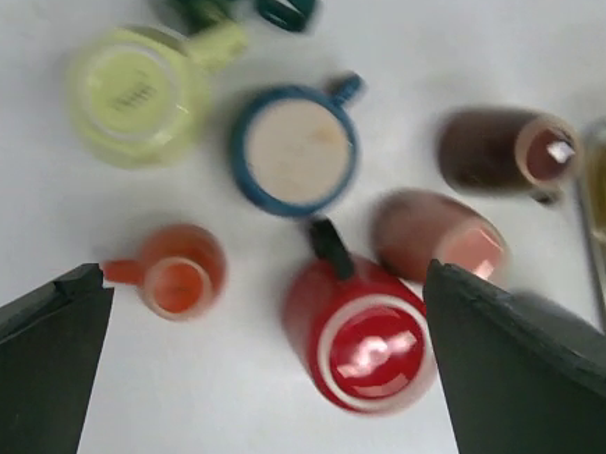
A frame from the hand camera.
Input: Which direction, left or right, in the image should the blue mug at 293,139 be carried to place it onto the orange mug at 179,268?
Output: Left.
Input: Suppose the planner mirrors the frame horizontally. Which side, right or left, holds the orange mug at 179,268?
Output: Right.
